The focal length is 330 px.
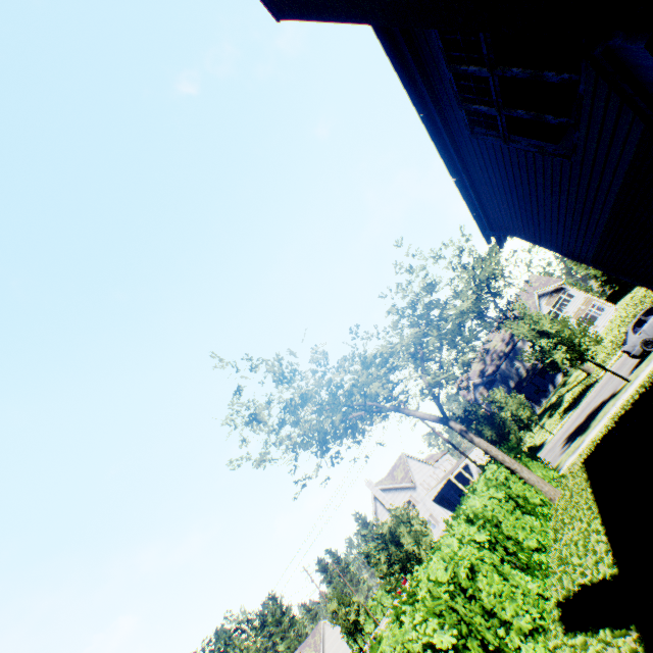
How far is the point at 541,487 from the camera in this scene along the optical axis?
1345 cm

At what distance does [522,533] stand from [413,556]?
17851mm

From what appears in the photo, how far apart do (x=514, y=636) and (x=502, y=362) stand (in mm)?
45382

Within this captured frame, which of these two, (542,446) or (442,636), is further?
(542,446)

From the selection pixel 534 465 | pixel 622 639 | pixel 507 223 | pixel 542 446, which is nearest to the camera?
pixel 622 639

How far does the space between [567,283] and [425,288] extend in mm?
79576

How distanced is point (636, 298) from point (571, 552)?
3957cm

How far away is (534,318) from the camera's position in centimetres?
2056

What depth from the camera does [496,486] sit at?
1287cm

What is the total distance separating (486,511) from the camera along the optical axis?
10094 millimetres

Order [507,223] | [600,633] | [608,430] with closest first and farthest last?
[600,633], [507,223], [608,430]

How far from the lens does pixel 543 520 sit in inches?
455

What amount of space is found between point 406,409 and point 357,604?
36.2 metres

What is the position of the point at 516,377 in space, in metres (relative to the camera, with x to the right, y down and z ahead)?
(26.72, 7.09, 45.84)

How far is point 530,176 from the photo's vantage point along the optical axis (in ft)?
23.0

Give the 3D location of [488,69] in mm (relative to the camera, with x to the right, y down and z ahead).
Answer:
(2360, -3745, 4766)

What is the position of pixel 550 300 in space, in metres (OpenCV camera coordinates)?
(29.86, -3.47, 43.53)

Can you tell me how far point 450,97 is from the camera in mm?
5883

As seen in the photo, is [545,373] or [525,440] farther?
[545,373]

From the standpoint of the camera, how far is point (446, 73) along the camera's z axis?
5320mm

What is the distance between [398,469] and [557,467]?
37.2m

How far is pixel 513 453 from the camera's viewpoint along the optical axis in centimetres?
1739

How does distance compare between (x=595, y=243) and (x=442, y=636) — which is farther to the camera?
(x=595, y=243)
